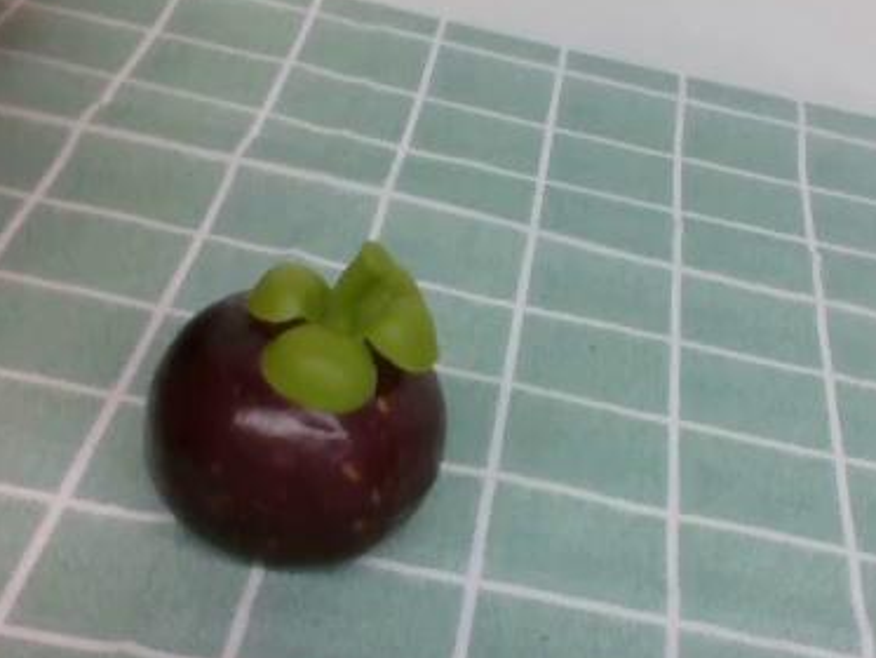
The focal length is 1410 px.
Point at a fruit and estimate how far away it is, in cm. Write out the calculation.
Location: (297, 403)
Endpoints: (147, 452), (437, 382)
Size in pixels = √((437 - 147)² + (452 - 382)²) = 298 px
Actual size ≈ 6.4 cm
Distance from the camera = focal length · actual size / size in pixels = 1410 · 6.4 / 298 = 30.3 cm
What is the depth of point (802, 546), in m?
0.368
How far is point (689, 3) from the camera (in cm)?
53.8
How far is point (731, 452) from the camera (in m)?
0.391
